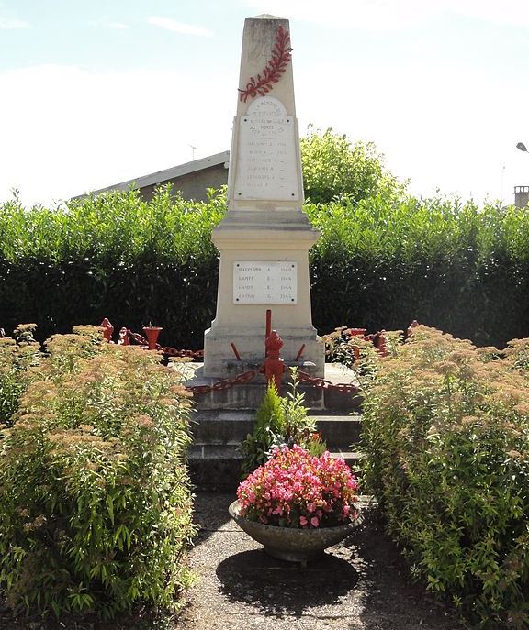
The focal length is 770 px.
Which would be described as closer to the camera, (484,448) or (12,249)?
(484,448)

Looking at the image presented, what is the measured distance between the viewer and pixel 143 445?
3.87 meters

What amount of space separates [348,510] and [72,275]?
7.35 meters

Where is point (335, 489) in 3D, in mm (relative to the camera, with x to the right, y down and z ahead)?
(446, 1094, 4836)

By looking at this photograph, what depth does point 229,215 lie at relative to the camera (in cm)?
806

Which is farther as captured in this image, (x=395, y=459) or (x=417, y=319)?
(x=417, y=319)

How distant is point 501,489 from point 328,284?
298 inches

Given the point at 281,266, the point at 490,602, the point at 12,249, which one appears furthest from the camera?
the point at 12,249

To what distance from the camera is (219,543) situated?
206 inches

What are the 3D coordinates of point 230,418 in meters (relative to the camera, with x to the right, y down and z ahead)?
(-0.30, 0.91, 6.79)

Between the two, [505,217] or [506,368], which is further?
[505,217]

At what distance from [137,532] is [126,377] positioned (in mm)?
999

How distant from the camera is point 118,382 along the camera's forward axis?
14.9 ft

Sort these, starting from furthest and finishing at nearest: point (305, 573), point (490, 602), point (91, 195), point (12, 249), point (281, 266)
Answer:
point (91, 195) > point (12, 249) > point (281, 266) > point (305, 573) > point (490, 602)

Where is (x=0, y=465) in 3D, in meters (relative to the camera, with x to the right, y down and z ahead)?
(-1.33, 0.76, 3.88)

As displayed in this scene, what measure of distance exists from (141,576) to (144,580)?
0.14ft

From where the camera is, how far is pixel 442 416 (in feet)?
13.9

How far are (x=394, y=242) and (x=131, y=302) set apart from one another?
3.93 metres

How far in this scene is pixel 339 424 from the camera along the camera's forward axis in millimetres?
6922

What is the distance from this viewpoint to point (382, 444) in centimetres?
539

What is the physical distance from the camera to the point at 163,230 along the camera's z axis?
37.3ft

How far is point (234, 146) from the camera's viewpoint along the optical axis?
810 centimetres

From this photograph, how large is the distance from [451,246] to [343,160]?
11358 mm
